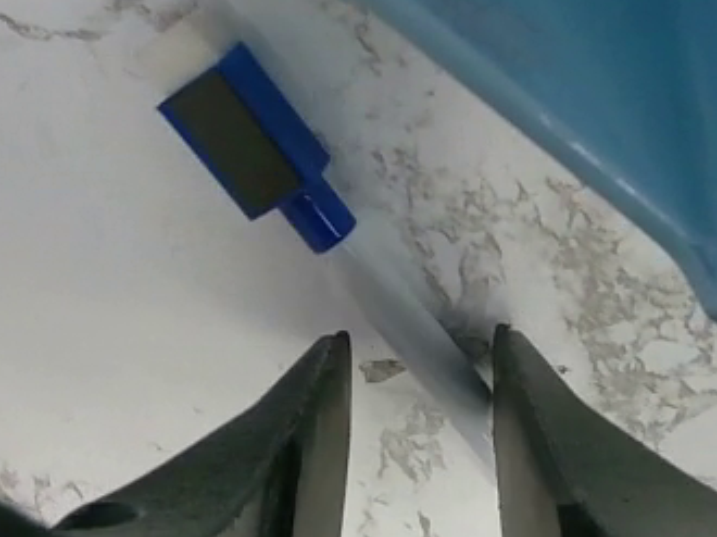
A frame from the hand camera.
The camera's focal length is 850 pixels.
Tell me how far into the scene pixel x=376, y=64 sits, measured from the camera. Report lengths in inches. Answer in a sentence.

Its depth is about 5.0 in.

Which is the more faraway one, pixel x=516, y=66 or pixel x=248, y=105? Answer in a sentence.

Pixel x=248, y=105 is the farther one.

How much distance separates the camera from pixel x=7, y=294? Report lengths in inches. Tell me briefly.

About 6.6 in.

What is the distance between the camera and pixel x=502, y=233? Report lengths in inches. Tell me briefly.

Somewhere near 5.4 in.

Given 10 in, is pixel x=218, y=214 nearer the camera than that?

yes

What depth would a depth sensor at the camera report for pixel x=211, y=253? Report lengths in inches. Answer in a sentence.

Its depth is about 6.0 in.

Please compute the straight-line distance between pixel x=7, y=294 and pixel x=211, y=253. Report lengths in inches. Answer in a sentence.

That's roughly 1.8 in.

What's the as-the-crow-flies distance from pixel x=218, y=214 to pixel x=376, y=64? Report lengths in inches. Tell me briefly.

roughly 1.6 in

